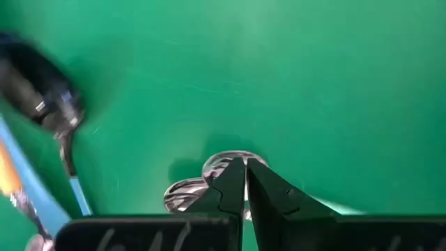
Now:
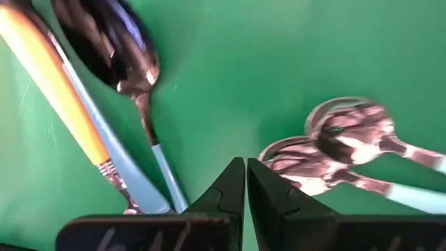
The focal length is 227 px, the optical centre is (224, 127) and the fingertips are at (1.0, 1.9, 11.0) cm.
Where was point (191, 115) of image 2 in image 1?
[110, 153]
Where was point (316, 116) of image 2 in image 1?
[213, 161]
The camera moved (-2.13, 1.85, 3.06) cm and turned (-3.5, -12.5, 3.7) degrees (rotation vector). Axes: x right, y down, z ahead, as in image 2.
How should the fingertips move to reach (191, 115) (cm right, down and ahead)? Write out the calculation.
Match in image 1: (110, 153)
Lens distortion: small
Corrected for the turn = (110, 153) rotated by (3.5, 12.5, -3.7) degrees = (168, 143)
Disparity in y = 143 - 115 = 28 px
Pixels from centre = 143 - 127 = 16 px
Depth = (focal length · move down - pixels from centre · move ahead) / disparity = (227 · 1.85 - 16 · 3.06) / 28 = (419.95 - 48.96) / 28 = 370.99 / 28 = 13.2 cm
Right of the camera = (x - centre x) · depth / focal length = (191 - 224) · 13.2 / 227 = -1.9 cm
Down from the camera = (y - centre y) · depth / focal length = (115 - 127) · 13.2 / 227 = -0.7 cm
From the fingertips = (right, down, depth) - fingertips = (-1.9, -0.7, 13.2) - (1.0, 1.9, 11.0) = (-2.9, -2.6, 2.2) cm
Between the fingers? no
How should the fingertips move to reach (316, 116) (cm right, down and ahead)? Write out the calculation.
Match in image 1: (213, 161)
Lens distortion: small
Corrected for the turn = (213, 161) rotated by (3.5, 12.5, -3.7) degrees = (265, 146)
Disparity in x = 265 - 316 = -51 px
Pixels from centre = 265 - 224 = 41 px
Depth = (focal length · move right - pixels from centre · move ahead) / disparity = (227 · (-2.13) - 41 · 3.06) / (-51) = (-483.51 - 125.46) / (-51) = -608.97 / (-51) = 11.9 cm
Right of the camera = (x - centre x) · depth / focal length = (316 - 224) · 11.9 / 227 = 4.8 cm
Down from the camera = (y - centre y) · depth / focal length = (116 - 127) · 11.9 / 227 = -0.6 cm
From the fingertips = (right, down, depth) - fingertips = (4.8, -0.6, 11.9) - (1.0, 1.9, 11.0) = (3.8, -2.5, 0.9) cm
Between the fingers? no
